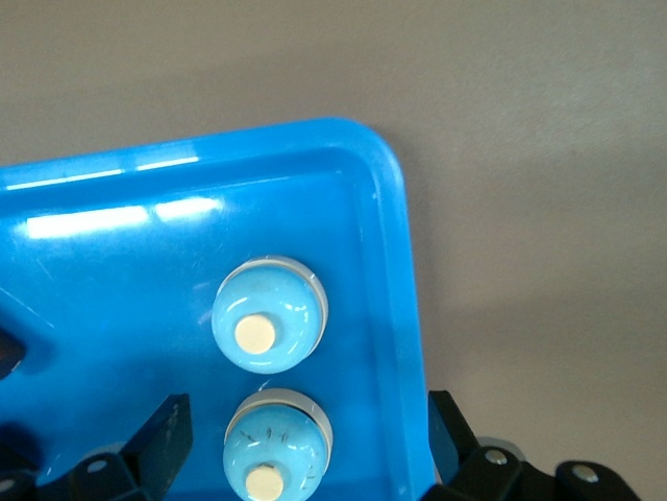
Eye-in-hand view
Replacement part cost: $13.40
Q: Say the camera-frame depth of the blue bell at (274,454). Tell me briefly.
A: I'd estimate 209 mm.
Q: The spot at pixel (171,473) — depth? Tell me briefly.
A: Looks like 130 mm.
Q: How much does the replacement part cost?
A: $13.40
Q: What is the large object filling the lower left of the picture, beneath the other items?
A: It is a blue tray with a raised rim and a rounded corner.
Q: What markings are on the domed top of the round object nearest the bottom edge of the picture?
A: Small dark specks or scuffs
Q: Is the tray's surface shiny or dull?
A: Shiny
